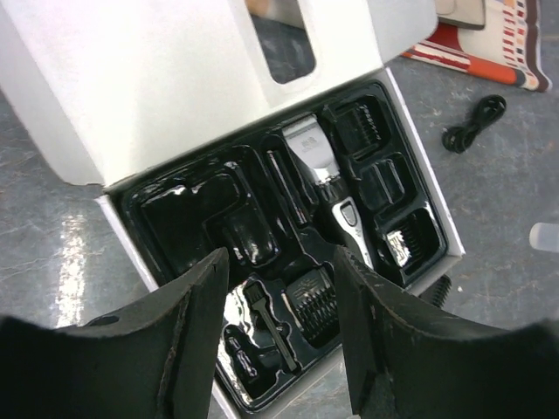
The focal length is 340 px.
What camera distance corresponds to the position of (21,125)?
0.251 metres

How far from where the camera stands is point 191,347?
0.091m

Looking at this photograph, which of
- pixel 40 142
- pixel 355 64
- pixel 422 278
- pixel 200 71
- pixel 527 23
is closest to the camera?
pixel 40 142

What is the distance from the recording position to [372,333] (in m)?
0.084

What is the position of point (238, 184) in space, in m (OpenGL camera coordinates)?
(-0.041, 0.024, -0.305)

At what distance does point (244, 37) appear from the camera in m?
0.247

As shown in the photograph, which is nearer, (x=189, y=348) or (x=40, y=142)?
(x=189, y=348)

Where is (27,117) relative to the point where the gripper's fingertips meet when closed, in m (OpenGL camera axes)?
(-0.117, 0.062, -0.007)

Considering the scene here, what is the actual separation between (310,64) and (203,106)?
0.108 metres

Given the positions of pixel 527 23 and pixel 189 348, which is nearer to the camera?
pixel 189 348

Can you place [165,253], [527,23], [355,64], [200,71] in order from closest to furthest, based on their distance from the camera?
1. [200,71]
2. [165,253]
3. [355,64]
4. [527,23]

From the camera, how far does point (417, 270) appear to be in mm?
337

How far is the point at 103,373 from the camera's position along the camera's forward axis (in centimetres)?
5.3

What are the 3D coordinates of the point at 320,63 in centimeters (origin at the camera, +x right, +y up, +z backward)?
(3.0, 12.2, -28.2)

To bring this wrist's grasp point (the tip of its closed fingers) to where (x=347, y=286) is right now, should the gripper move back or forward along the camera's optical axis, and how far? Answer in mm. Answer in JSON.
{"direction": "back", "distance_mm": 32}

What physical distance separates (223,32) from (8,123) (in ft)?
0.559

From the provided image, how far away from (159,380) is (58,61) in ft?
0.680

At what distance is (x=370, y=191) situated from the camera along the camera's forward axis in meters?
0.336

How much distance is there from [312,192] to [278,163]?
0.039 metres

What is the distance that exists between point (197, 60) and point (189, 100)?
2.8cm

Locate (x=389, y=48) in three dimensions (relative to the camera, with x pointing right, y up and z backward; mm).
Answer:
(94, 146, -305)

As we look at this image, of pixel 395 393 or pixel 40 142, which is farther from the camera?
pixel 40 142

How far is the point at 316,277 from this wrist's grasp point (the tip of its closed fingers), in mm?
156

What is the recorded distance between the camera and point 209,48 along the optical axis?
237 millimetres

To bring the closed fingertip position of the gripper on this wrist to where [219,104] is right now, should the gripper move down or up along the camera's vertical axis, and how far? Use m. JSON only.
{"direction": "up", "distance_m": 0.095}

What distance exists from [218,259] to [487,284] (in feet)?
1.481

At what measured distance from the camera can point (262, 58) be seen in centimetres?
25.6
